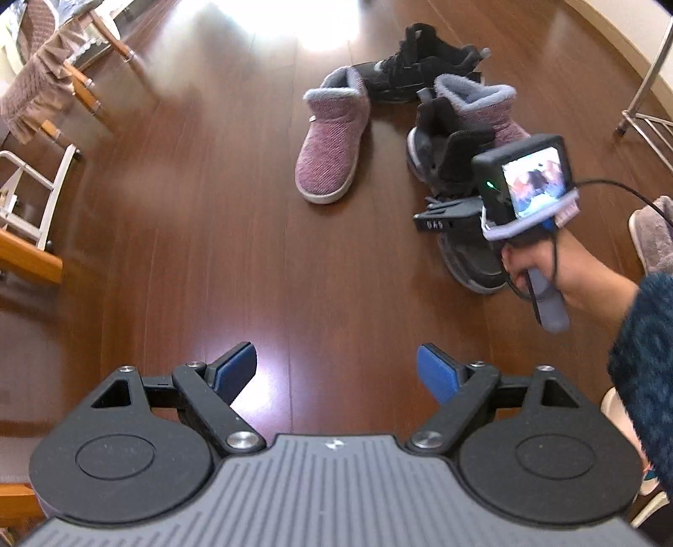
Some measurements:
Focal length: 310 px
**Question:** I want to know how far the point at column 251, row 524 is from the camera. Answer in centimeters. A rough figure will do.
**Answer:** 4 centimeters.

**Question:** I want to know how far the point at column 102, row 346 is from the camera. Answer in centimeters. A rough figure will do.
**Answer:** 49 centimeters.

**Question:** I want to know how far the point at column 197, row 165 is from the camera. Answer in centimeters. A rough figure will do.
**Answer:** 58 centimeters.

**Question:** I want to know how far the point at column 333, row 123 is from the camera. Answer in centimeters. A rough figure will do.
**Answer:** 44 centimeters.

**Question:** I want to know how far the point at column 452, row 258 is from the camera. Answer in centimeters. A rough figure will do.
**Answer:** 40 centimeters.

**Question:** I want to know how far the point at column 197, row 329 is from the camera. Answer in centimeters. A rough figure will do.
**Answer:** 47 centimeters.

